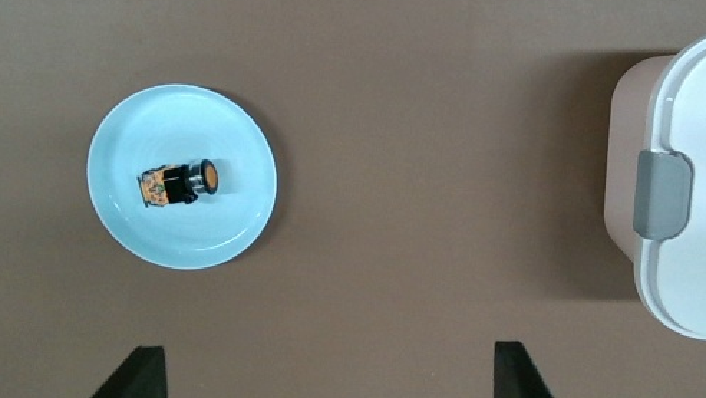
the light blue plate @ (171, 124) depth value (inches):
21.6
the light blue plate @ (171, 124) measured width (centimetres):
18.6
